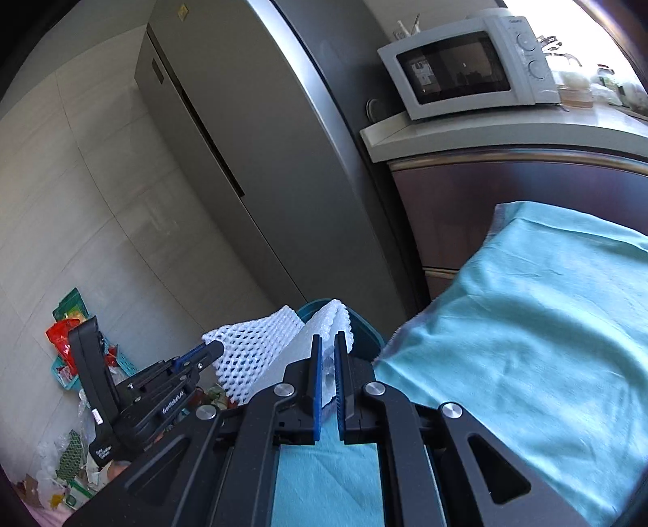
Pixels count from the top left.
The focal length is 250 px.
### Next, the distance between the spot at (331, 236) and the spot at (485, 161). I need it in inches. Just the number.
18.4

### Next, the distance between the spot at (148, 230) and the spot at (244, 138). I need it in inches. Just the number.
30.7

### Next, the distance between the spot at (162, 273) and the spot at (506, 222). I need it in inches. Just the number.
53.5

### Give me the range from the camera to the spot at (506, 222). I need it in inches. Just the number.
10.0

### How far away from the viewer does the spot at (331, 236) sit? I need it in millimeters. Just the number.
718

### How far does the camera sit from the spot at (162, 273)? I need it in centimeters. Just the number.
108.3

